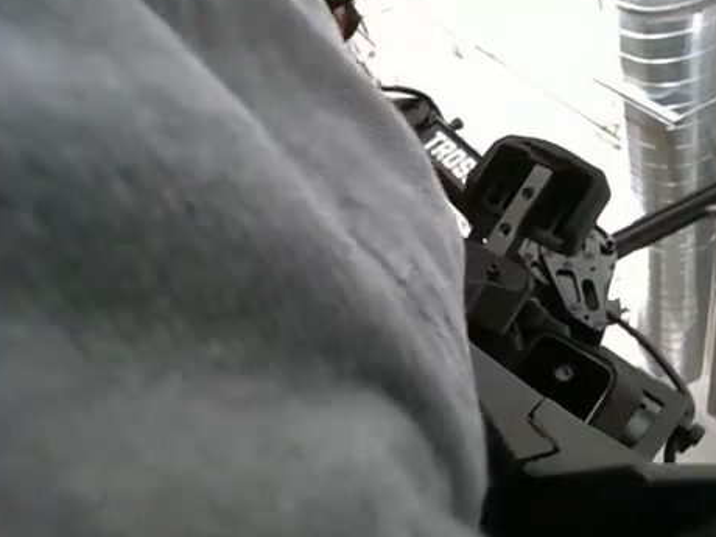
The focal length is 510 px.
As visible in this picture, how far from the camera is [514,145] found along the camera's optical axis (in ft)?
0.777

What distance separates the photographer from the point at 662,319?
136.68 inches

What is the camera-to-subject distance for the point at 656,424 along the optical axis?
25.9 centimetres

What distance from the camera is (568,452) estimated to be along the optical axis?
59 millimetres

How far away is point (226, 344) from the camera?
2.01 inches

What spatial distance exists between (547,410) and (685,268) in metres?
3.809

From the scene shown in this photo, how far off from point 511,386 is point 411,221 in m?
0.032

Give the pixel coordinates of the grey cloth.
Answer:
(150, 285)

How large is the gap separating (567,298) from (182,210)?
10.67 inches

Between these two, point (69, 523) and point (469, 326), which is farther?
point (469, 326)

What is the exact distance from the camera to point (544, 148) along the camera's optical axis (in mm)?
228

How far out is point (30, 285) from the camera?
45 mm

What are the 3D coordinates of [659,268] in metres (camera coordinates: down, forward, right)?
(-0.001, 3.273, 2.028)

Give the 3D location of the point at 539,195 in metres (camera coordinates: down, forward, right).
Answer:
(-0.033, 0.227, 0.083)

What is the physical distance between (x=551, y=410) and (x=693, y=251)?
12.359 feet

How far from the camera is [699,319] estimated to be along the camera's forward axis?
3393mm

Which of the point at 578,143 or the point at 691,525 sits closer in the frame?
the point at 691,525

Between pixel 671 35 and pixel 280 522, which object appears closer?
pixel 280 522
